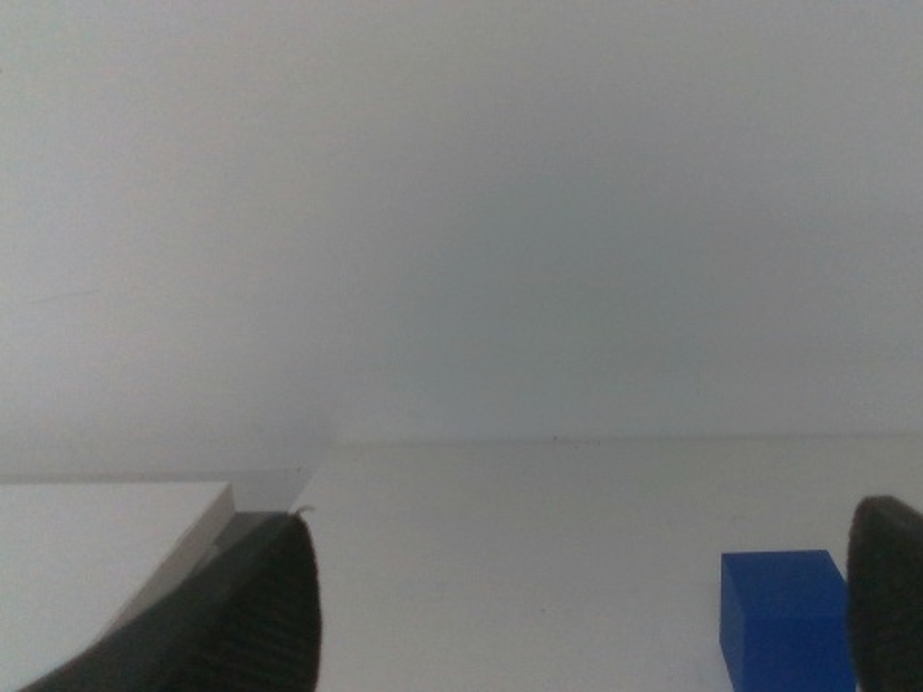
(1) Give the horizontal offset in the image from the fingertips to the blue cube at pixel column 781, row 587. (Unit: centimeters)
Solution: That's 9.7cm right.
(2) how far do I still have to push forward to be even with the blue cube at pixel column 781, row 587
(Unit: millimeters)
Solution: Close to 220mm.
